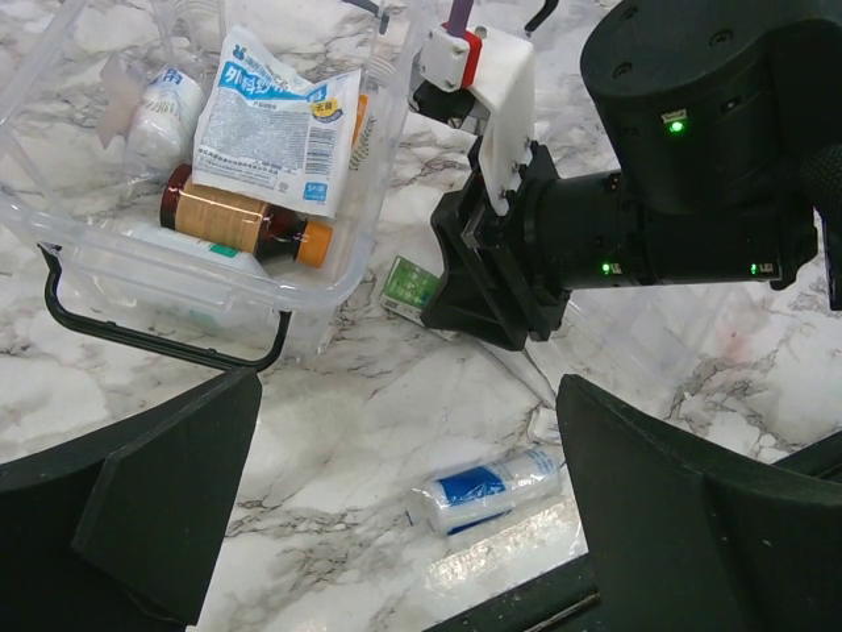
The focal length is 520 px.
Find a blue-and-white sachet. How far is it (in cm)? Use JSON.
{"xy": [270, 119], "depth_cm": 31.7}
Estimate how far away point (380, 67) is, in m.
0.428
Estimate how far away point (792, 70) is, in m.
0.143
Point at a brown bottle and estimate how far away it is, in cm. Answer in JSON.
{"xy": [244, 224], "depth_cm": 30.7}
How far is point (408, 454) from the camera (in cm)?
33.4
